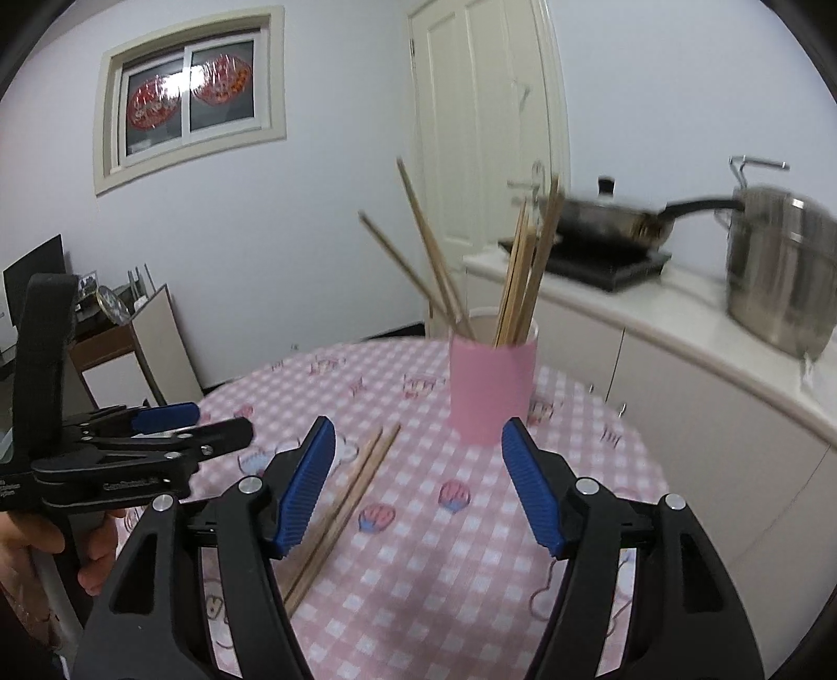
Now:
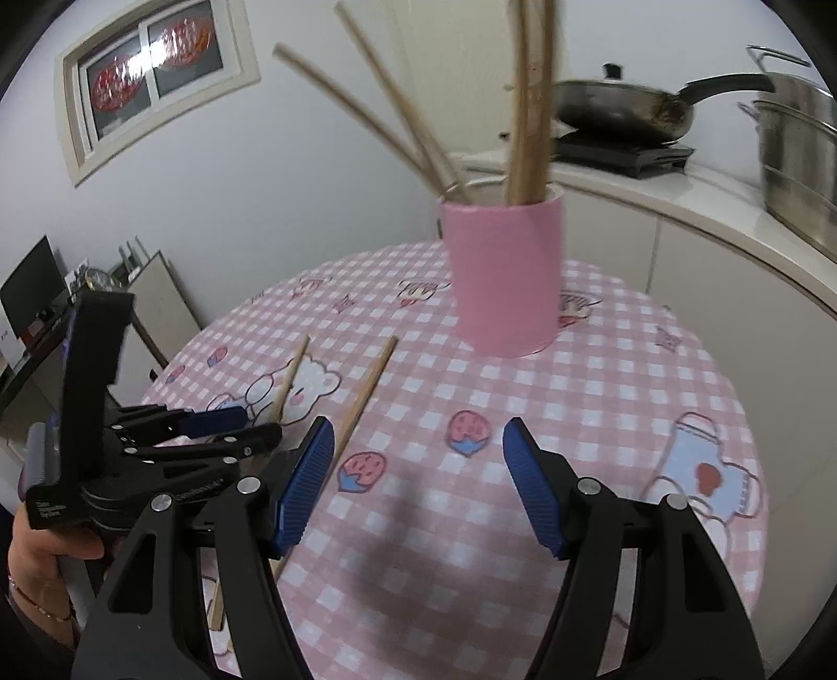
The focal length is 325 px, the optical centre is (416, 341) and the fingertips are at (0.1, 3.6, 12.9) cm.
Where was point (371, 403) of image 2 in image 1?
[382, 470]
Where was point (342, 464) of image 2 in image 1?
[361, 511]
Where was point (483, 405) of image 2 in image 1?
[466, 478]
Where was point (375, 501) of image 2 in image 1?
[387, 538]
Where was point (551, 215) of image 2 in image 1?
[528, 353]
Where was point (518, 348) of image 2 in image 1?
[494, 440]
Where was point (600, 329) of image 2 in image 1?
[558, 427]
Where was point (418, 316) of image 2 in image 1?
[419, 407]
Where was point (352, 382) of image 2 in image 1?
[367, 453]
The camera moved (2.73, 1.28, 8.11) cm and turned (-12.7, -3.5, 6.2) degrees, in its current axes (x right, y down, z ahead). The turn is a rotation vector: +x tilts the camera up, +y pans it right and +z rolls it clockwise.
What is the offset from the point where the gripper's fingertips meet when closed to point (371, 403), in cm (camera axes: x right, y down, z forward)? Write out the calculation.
Same point in image 1: (382, 470)
Lens distortion: small
Without the rotation = (382, 470) rotated by (12.7, 3.5, -6.2) degrees = (413, 394)
Disparity in x = 413 − 371 = 42 px
Pixels from centre = 413 − 416 = -3 px
Depth = (focal length × move right − pixels from centre × move ahead) ÷ disparity = (325 × 2.73 − (-3) × 8.11) ÷ 42 = (887.25 − (-24.33)) ÷ 42 = 911.58 ÷ 42 = 21.7 cm
Right of the camera = (x − centre x) × depth ÷ focal length = (371 − 416) × 21.7 ÷ 325 = -3.0 cm
Down from the camera = (y − centre y) × depth ÷ focal length = (403 − 341) × 21.7 ÷ 325 = 4.1 cm
Offset = (right, down, depth) − fingertips = (-3.0, 4.1, 21.7) − (0.1, 3.6, 12.9) = (-3.1, 0.5, 8.8) cm
Is that point where the fingertips would close? no
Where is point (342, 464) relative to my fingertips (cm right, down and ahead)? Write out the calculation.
Same point in image 1: (361, 511)
Lens distortion: significant, but it mostly cancels in the depth
Without the rotation = (361, 511) rotated by (12.7, 3.5, -6.2) degrees = (398, 430)
Disparity in x = 398 − 342 = 56 px
Pixels from centre = 398 − 416 = -18 px
Depth = (focal length × move right − pixels from centre × move ahead) ÷ disparity = (325 × 2.73 − (-18) × 8.11) ÷ 56 = (887.25 − (-145.98)) ÷ 56 = 1033.23 ÷ 56 = 18.5 cm
Right of the camera ≈ -4.5 cm
Down from the camera ≈ 7.5 cm
Offset = (right, down, depth) − fingertips = (-4.5, 7.5, 18.5) − (0.1, 3.6, 12.9) = (-4.6, 3.9, 5.6) cm
Is that point where the fingertips would close? no
